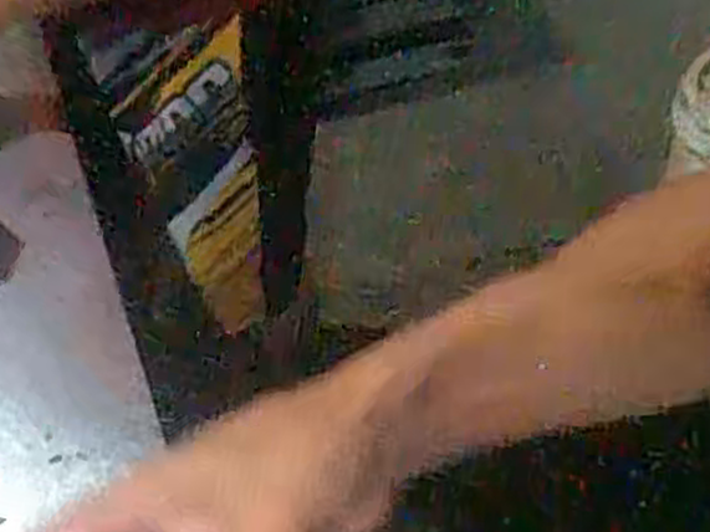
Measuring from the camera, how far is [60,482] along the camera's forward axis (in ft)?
1.924

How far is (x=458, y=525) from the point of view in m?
0.375

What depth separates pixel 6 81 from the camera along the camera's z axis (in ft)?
2.252

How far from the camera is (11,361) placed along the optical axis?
62.8cm

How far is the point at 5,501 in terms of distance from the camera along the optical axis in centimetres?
58.2

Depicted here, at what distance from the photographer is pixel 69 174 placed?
68.9cm

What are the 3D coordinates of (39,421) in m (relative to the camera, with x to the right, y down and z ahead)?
(-0.199, 0.098, 0.600)

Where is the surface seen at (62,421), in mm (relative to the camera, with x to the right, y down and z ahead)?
(-185, 99, 604)

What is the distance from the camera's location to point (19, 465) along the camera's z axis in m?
0.591

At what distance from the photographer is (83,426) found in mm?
606

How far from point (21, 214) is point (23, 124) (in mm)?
64

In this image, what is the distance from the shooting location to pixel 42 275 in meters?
0.690

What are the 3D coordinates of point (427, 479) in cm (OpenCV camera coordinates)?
(2.6, 8.1, 37.6)

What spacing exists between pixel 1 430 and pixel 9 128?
8.51 inches
